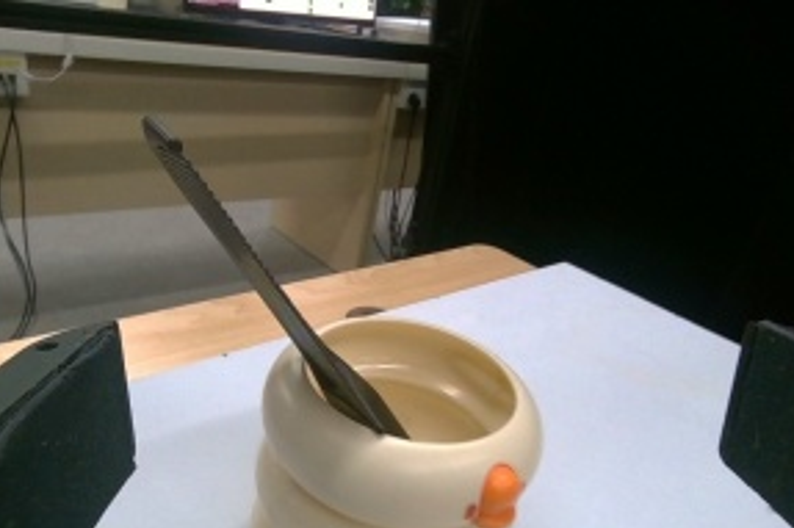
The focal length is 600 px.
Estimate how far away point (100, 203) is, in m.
1.461
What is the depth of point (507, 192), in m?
1.449
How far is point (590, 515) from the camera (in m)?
0.316
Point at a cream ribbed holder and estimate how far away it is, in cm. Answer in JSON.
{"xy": [385, 512], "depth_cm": 18.9}
